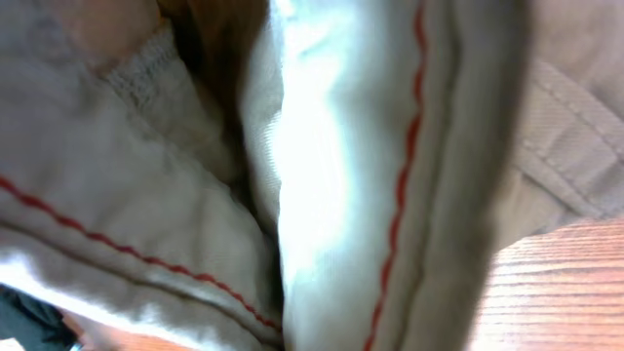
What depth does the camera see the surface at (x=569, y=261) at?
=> Roughly 21.3 cm.
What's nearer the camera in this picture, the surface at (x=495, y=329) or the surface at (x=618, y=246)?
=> The surface at (x=618, y=246).
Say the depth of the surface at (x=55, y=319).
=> Roughly 54.8 cm.
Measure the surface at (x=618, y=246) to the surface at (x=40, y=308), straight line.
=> Roughly 76.8 cm.
